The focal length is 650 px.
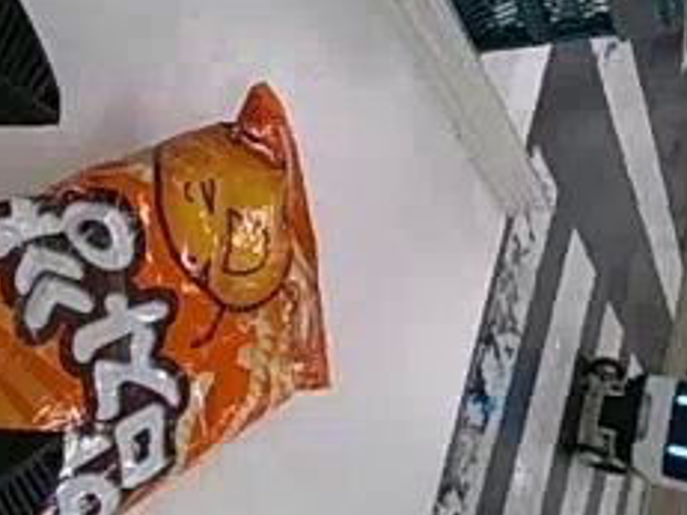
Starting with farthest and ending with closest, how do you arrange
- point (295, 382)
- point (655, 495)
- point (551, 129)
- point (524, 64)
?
point (655, 495) > point (551, 129) > point (524, 64) > point (295, 382)

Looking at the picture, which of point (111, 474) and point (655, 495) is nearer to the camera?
point (111, 474)

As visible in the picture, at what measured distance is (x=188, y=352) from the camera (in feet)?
0.816

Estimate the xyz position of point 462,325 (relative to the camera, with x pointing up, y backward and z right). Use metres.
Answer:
(-0.064, -0.610, 0.109)

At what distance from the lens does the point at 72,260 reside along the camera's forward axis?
0.679 feet

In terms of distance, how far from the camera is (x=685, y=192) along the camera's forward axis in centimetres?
610.1

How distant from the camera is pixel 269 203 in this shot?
281mm

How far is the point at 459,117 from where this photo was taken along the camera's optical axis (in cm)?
56.0

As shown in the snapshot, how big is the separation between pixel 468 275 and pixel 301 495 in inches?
10.85

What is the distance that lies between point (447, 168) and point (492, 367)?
2.238 meters

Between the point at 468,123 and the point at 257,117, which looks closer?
the point at 257,117

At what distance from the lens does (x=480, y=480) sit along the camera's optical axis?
105.51 inches

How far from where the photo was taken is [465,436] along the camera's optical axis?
8.300 ft

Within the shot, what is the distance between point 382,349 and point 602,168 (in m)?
3.627

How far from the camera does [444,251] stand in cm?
57.4

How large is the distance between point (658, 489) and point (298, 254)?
265.87 inches

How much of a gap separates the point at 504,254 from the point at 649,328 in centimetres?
321.4

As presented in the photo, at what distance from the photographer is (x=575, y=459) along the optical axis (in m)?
3.837

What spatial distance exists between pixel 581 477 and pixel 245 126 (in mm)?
4233

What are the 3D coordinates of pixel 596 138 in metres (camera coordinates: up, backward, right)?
(0.643, -3.625, 1.359)

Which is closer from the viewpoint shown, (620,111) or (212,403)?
(212,403)

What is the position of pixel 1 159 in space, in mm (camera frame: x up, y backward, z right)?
(40, -251, -138)

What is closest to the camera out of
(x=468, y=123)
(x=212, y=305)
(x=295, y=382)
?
(x=212, y=305)
